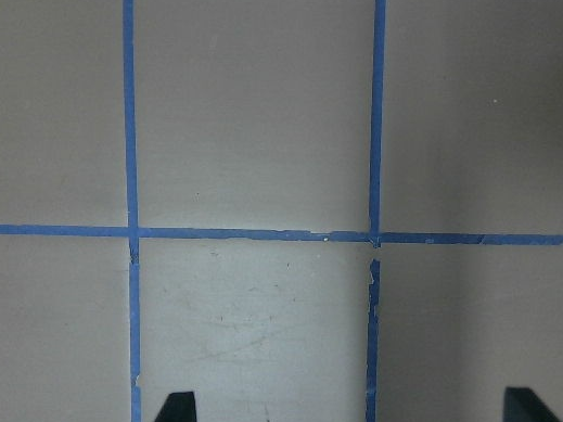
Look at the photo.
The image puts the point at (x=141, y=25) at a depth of 49.3 centimeters.
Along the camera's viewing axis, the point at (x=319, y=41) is 47.7 centimeters out.
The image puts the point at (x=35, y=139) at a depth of 51.2 centimeters.
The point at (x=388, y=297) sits 49.0 centimeters from the camera.
